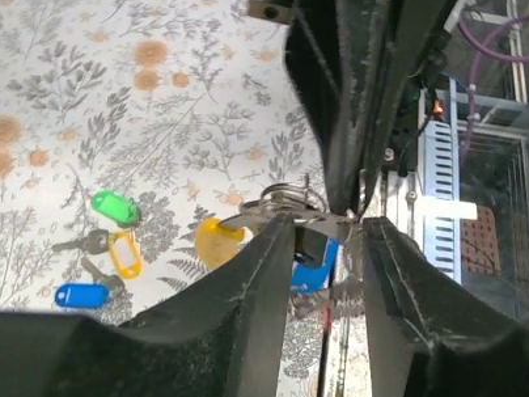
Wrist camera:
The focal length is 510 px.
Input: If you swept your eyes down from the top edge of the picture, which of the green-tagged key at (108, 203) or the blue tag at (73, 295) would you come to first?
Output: The green-tagged key.
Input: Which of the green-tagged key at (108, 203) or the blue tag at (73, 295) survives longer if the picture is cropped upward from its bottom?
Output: The green-tagged key.
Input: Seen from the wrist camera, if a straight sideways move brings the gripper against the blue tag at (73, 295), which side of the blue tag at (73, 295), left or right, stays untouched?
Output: Left.
